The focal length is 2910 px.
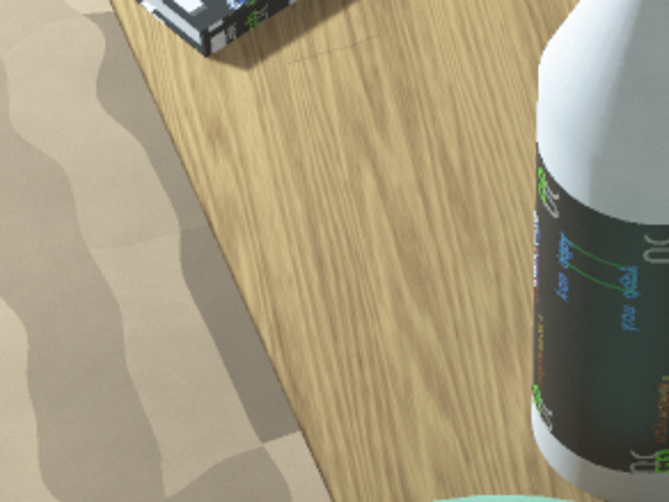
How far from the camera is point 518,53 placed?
3.073 feet

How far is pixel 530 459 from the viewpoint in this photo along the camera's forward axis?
83.0cm

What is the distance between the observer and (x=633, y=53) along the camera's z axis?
2.305ft

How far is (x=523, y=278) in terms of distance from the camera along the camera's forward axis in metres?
0.87

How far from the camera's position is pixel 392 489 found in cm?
82.5
